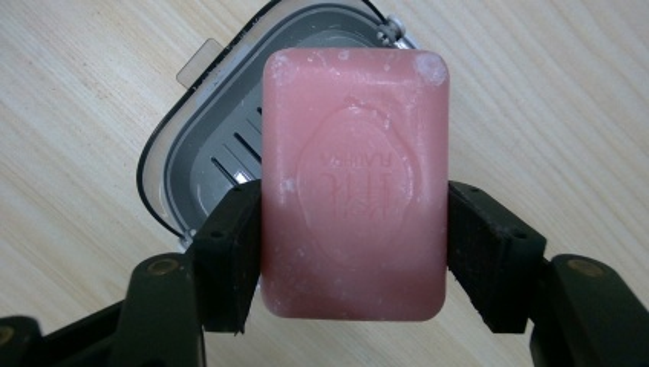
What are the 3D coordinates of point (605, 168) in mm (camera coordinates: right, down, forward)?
(162, -8, 190)

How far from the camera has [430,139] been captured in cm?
8.5

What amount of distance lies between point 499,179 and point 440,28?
0.299ft

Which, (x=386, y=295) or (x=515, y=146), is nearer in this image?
(x=386, y=295)

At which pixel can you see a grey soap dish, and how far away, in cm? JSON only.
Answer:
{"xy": [195, 144], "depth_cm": 15.6}

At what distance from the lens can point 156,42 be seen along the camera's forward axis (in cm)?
17.9

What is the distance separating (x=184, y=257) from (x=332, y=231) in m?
0.04

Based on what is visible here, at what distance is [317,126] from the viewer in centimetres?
8.5

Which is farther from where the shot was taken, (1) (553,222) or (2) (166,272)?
(1) (553,222)

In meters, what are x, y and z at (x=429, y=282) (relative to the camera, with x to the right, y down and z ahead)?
(0.028, 0.026, 0.087)

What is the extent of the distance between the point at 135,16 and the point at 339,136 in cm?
16.0

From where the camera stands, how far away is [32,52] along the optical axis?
0.588 ft

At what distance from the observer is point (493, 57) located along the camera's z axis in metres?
0.18

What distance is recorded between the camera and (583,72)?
0.597 feet

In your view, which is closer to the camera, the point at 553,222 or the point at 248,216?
the point at 248,216

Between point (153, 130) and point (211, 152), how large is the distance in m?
0.05

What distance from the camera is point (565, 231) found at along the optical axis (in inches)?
7.68

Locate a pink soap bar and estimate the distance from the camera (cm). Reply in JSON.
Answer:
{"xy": [355, 184], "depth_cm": 8.5}

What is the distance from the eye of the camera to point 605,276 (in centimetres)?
6.5
